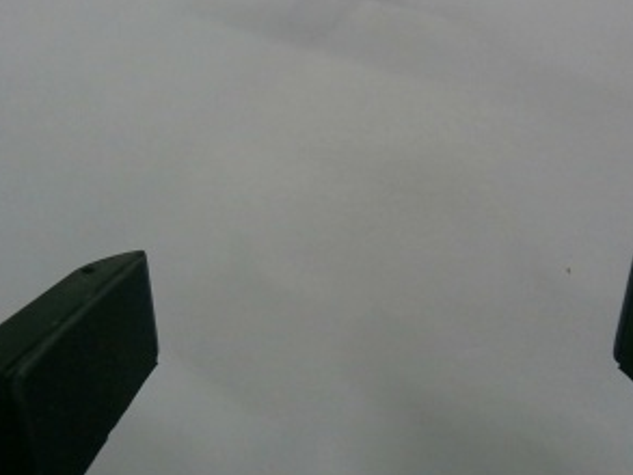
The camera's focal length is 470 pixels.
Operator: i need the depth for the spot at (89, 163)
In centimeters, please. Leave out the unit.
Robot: 22.0
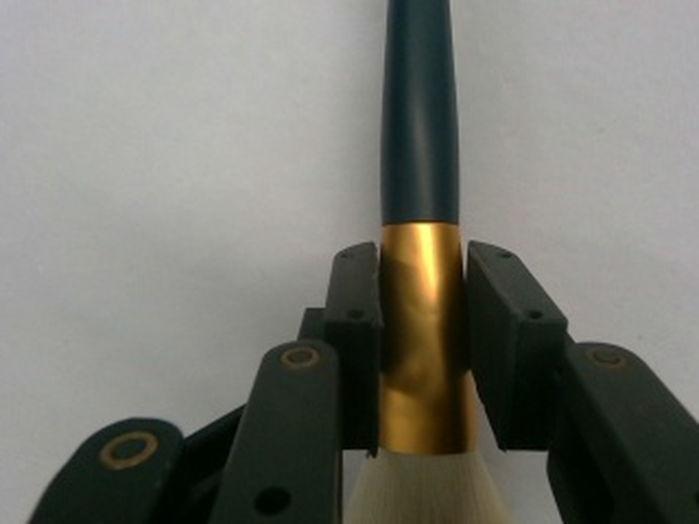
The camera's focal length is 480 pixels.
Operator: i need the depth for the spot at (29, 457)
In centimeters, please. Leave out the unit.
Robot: 14.1
